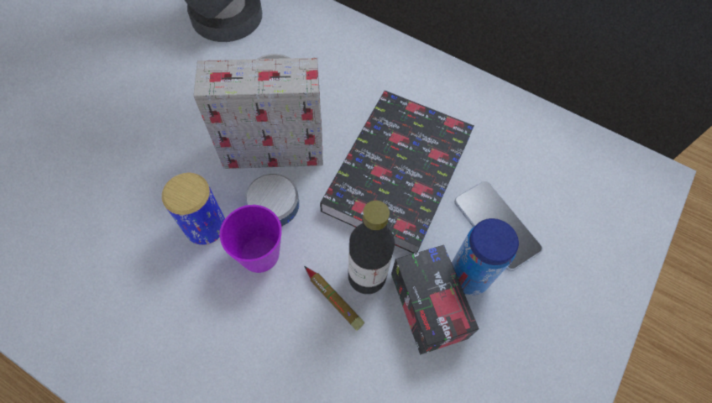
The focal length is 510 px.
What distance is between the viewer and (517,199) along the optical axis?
2.794ft

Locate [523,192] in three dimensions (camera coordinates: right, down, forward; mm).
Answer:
(283, -15, 858)

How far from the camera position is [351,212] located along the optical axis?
2.608ft

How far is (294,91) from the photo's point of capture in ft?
2.273

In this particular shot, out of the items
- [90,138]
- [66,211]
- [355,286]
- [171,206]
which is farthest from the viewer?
[90,138]

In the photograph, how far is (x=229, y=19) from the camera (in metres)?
0.968

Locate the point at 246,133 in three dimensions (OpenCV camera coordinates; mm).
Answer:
(-167, -104, 771)

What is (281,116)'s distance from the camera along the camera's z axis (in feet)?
2.420

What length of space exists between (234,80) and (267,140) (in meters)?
0.121

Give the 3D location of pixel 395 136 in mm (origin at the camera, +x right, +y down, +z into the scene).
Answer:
(68, -110, 860)

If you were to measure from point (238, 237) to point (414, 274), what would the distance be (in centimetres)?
27.2

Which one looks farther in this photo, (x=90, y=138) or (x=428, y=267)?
(x=90, y=138)

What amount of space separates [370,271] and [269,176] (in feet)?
0.830

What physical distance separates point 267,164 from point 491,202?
0.380 m

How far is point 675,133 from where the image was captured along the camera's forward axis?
102.4 centimetres

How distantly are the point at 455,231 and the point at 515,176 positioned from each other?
0.153m

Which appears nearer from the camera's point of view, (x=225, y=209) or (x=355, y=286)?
(x=355, y=286)

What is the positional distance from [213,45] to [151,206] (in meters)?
0.353

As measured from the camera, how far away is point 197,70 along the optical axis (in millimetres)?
705

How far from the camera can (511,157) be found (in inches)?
34.97

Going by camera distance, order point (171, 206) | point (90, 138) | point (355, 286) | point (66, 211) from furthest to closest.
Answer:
point (90, 138) > point (66, 211) > point (355, 286) > point (171, 206)

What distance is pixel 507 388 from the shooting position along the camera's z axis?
2.354 ft
